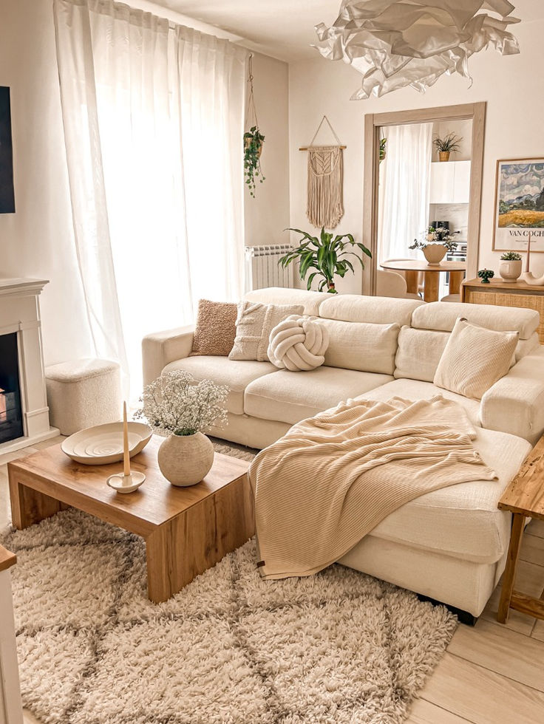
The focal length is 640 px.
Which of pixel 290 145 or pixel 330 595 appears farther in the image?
pixel 290 145

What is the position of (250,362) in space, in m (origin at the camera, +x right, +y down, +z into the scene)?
(-0.13, 0.00, 3.93)

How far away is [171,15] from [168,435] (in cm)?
354

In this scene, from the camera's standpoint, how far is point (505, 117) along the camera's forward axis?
5055mm

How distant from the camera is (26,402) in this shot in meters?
3.86

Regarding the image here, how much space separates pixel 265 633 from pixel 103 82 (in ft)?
12.1

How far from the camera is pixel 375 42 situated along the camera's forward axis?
210 cm

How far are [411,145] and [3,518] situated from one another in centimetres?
709

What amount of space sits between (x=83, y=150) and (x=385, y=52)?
252cm

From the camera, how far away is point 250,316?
160 inches

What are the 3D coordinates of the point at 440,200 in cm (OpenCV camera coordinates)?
(224, -216, 849)

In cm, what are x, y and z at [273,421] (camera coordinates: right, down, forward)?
(1, 33, 349)

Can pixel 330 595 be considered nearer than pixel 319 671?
No

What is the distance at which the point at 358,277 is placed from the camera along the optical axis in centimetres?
611

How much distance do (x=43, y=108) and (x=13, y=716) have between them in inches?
139

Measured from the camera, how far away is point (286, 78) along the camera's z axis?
607 cm

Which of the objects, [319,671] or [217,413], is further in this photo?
[217,413]

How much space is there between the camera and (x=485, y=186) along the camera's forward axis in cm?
527

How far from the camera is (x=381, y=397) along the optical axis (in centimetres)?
322

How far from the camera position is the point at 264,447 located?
11.8 feet

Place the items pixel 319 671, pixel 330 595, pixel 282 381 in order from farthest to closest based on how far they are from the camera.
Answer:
pixel 282 381, pixel 330 595, pixel 319 671

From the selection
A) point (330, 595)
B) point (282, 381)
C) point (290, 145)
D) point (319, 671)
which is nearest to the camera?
point (319, 671)

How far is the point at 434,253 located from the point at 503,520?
493cm
